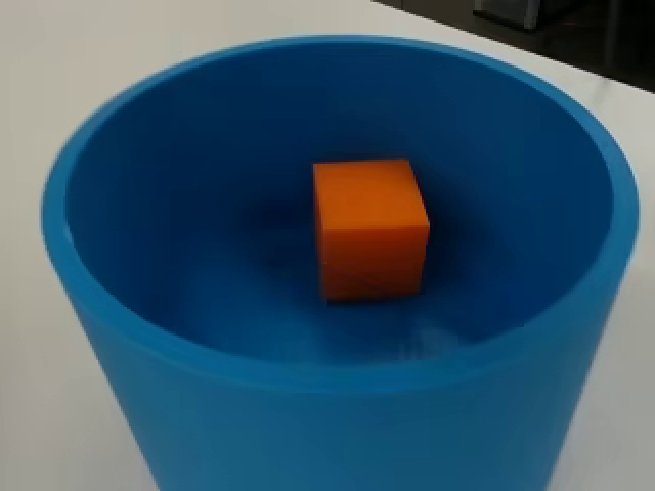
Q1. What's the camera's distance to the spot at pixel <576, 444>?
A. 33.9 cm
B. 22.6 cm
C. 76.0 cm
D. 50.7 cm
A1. B

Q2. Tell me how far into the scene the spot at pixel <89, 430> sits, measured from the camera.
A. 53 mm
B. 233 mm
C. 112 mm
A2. B

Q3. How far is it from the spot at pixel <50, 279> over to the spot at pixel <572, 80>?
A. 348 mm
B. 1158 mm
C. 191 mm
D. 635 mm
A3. A

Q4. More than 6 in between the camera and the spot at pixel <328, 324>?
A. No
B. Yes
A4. B

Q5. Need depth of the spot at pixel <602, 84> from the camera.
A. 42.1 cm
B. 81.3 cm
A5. A

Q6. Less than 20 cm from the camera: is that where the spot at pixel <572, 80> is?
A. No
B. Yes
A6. A

